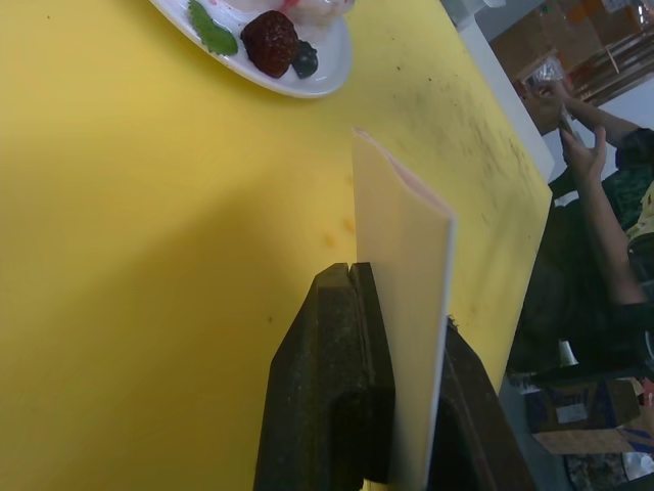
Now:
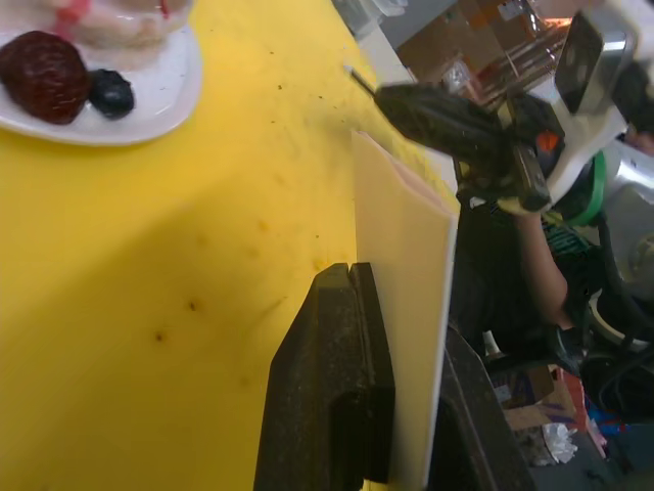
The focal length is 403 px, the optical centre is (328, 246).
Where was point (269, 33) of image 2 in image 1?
[389, 22]
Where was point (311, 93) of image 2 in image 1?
[423, 75]
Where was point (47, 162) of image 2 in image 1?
[261, 105]
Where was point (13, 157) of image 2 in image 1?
[244, 99]
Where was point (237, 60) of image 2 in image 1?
[368, 43]
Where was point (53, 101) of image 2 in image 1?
[278, 59]
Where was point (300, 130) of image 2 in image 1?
[416, 105]
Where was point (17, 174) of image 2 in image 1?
[247, 111]
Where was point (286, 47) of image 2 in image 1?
[403, 34]
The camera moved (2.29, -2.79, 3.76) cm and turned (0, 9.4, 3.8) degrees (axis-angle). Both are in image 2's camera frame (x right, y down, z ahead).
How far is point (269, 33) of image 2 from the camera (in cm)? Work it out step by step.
In image 1: (389, 22)
Lens distortion: small
With the camera's turn undone = (389, 22) rotated by (0, -9.4, -3.8) degrees = (308, 23)
Disparity in x = 308 - 269 = 39 px
Pixels from centre = 308 - 328 = -20 px
Depth = (focal length * move right - pixels from centre * move ahead) / disparity = (403 * 2.29 - (-20) * 3.76) / 39 = (922.87 - (-75.2)) / 39 = 998.07 / 39 = 25.6 cm
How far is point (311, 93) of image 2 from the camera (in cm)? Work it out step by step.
In image 1: (423, 75)
Lens distortion: small
With the camera's turn undone = (423, 75) rotated by (0, -9.4, -3.8) degrees = (344, 75)
Disparity in x = 344 - 311 = 33 px
Pixels from centre = 344 - 328 = 16 px
Depth = (focal length * move right - pixels from centre * move ahead) / disparity = (403 * 2.29 - 16 * 3.76) / 33 = (922.87 - 60.16) / 33 = 862.71 / 33 = 26.1 cm
